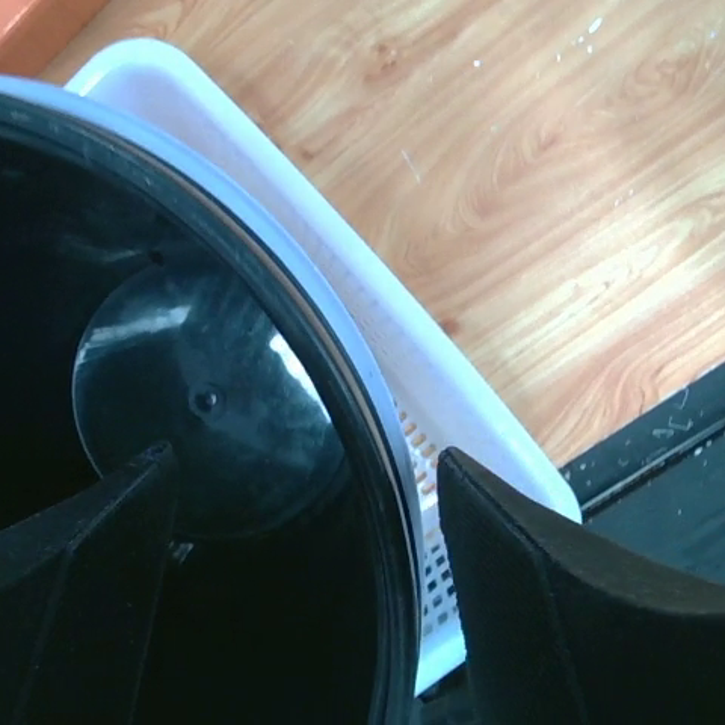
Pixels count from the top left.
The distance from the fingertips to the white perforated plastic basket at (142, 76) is 24.8 cm.
